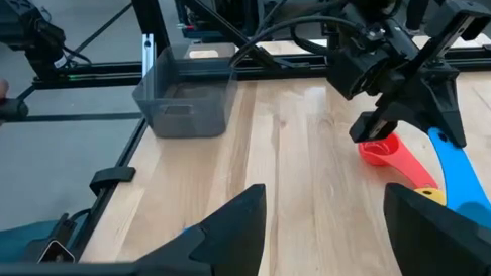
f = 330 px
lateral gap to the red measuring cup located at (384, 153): 120 millimetres right
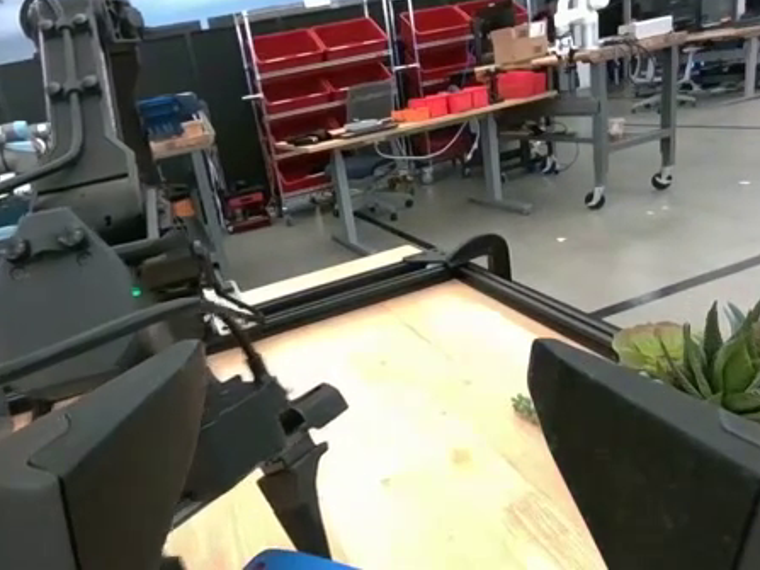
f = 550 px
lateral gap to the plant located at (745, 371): 231 millimetres right
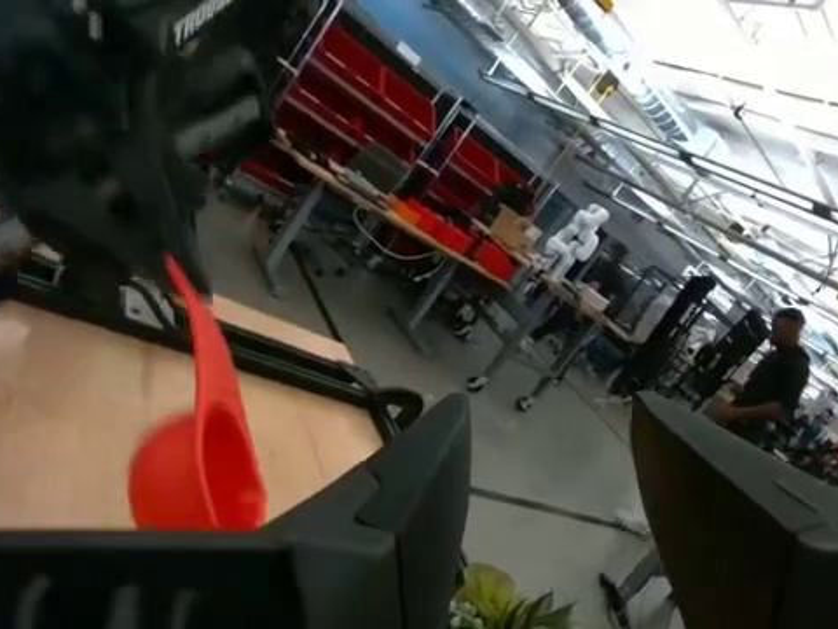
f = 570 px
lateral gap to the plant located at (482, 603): 21 millimetres left
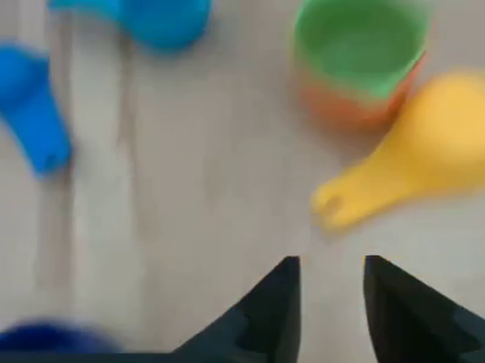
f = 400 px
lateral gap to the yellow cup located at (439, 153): 74 millimetres right
